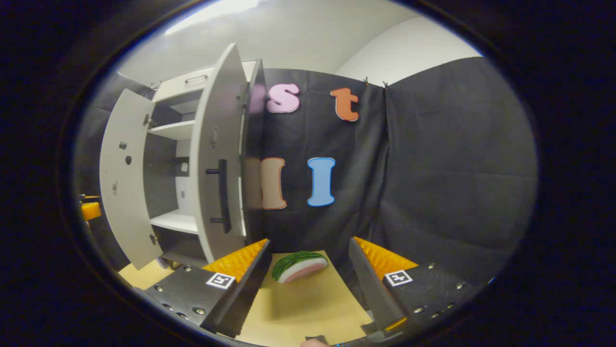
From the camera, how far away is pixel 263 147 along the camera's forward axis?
0.788m

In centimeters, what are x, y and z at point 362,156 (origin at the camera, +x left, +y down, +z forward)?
(-33.7, -14.4, 91.3)

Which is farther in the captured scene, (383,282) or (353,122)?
(353,122)

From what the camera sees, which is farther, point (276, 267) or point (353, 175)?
point (353, 175)

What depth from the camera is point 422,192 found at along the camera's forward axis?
66.7 cm

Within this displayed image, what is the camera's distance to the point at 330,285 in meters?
0.568

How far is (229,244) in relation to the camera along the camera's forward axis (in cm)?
30.2

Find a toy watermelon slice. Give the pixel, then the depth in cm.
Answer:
(299,266), 61.6 cm

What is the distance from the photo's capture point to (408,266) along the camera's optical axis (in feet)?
0.246

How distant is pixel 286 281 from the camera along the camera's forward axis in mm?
579

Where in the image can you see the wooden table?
(308,303)

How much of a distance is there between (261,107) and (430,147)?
0.902 meters

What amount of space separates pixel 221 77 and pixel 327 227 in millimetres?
985

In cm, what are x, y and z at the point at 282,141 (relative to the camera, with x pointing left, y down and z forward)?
(14.2, -22.1, 81.0)

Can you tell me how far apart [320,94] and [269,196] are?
0.757 m

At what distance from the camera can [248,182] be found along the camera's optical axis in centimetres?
49.0

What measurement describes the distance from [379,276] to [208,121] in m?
0.321

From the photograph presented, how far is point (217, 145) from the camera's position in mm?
269

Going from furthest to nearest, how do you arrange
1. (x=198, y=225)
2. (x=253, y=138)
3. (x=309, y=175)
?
(x=309, y=175), (x=253, y=138), (x=198, y=225)
